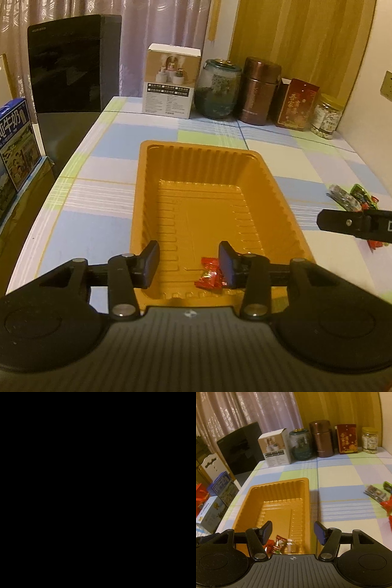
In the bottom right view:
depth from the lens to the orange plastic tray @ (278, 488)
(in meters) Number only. 0.39
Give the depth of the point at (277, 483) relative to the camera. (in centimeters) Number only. 38
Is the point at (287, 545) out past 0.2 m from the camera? yes
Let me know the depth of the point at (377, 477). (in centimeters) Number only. 36
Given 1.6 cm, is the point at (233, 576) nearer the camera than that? no
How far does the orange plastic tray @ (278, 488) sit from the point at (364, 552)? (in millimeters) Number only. 351
